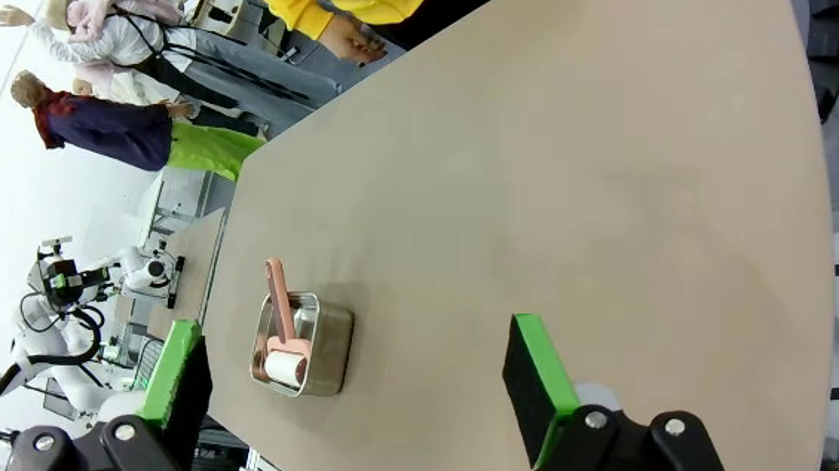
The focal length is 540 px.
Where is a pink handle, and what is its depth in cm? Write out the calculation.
Position in the image: (272, 268)
Opposite edges: (272, 257), (287, 341)
Size in the image = sqrt((287 - 272)^2 + (341 - 257)^2) = 85 px
Physical size ≈ 11.0 cm
Distance = focal length * physical size / size in the image = 540 * 11.0 / 85 = 69.9 cm
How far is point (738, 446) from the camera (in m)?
0.23
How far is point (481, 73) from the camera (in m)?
0.58
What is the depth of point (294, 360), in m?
0.64
